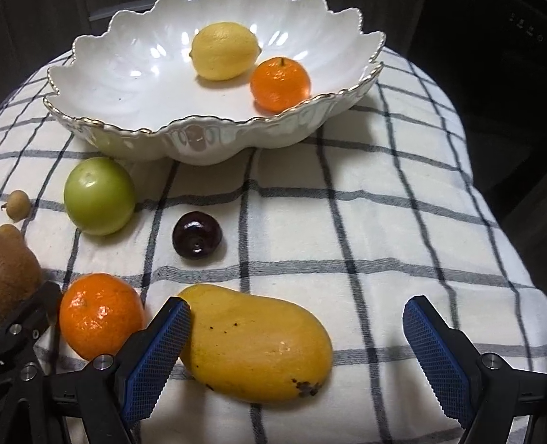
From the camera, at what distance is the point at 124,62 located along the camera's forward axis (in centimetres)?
25.5

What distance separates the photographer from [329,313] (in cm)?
15.2

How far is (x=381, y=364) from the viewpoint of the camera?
135 millimetres

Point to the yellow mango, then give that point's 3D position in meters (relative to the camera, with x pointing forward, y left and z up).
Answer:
(256, 343), at (0.110, 0.007, -0.047)

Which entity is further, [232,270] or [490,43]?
[490,43]

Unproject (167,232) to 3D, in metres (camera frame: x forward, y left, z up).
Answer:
(0.177, 0.066, -0.007)

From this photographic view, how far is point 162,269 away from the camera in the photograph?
6.41 inches

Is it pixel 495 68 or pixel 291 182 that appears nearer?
pixel 291 182

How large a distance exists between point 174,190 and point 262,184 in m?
0.060

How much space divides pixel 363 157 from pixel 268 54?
0.550ft

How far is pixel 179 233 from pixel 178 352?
0.071 metres

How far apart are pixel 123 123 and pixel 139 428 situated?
0.728ft

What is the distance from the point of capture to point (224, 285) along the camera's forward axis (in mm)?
160

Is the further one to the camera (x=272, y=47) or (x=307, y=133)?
(x=272, y=47)

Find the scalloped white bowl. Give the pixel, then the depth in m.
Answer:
(122, 77), 0.251 m

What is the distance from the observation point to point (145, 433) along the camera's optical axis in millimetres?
111

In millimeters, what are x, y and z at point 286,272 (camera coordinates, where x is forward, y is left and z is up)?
(165, -7, -28)

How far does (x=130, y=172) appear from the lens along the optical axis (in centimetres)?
20.4

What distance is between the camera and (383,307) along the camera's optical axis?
0.502ft
